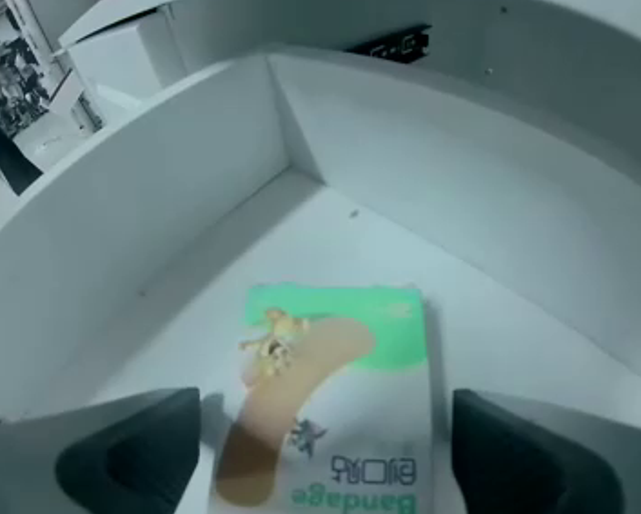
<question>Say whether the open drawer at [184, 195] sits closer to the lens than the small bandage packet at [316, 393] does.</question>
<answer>No.</answer>
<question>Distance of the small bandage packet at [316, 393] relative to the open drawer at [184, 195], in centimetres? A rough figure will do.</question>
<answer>Roughly 11 centimetres.</answer>
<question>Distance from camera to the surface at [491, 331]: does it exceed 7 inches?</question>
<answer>No.</answer>
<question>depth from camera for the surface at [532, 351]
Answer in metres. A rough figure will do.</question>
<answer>Roughly 0.10 metres.</answer>
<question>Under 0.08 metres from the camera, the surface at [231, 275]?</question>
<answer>No.</answer>
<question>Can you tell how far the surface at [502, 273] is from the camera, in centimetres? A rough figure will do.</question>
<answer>Roughly 11 centimetres.</answer>
